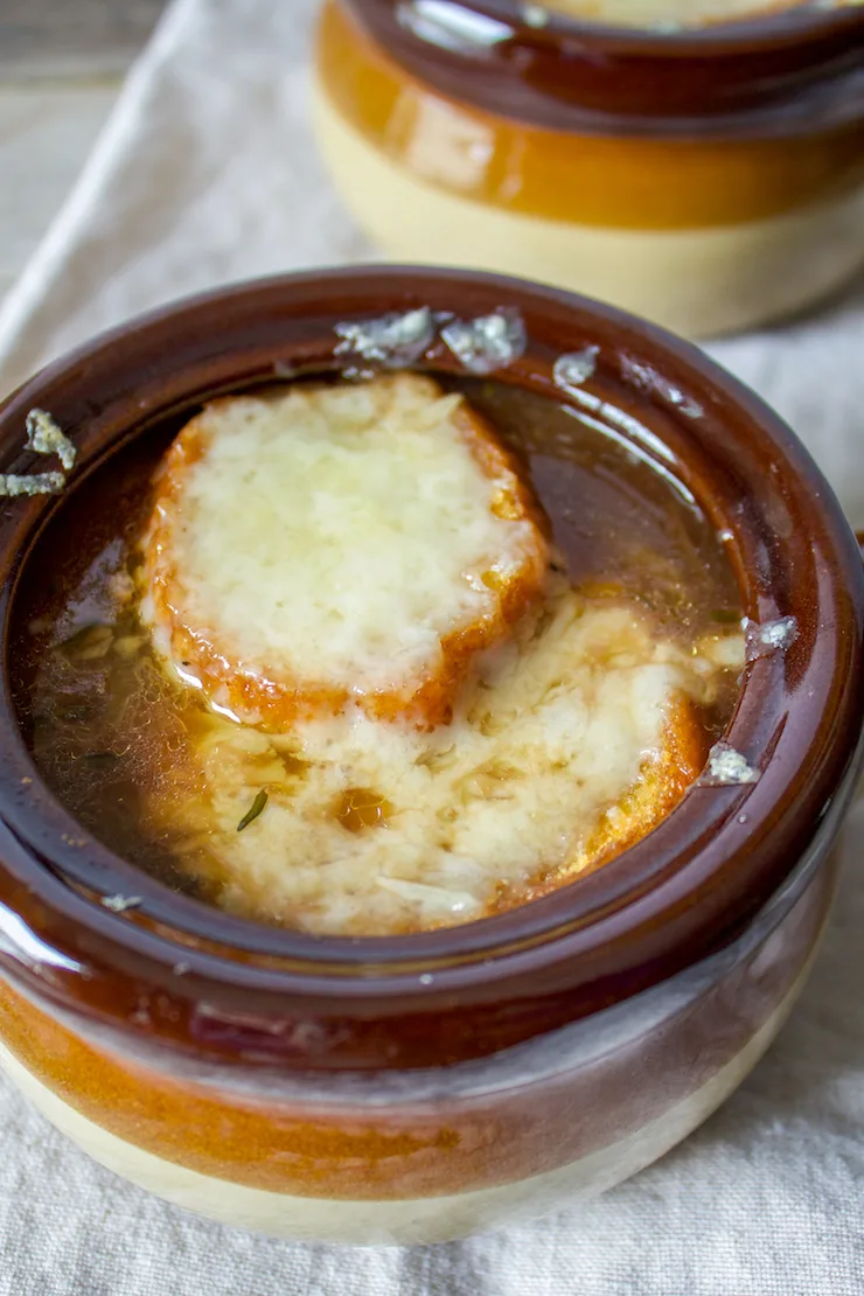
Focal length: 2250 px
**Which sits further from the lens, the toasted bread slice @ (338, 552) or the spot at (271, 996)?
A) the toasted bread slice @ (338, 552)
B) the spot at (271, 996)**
A

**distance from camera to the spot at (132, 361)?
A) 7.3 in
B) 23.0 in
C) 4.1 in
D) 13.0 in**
D

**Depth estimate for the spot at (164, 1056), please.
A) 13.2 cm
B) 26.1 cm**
B

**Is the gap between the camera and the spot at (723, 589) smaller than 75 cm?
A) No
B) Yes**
B

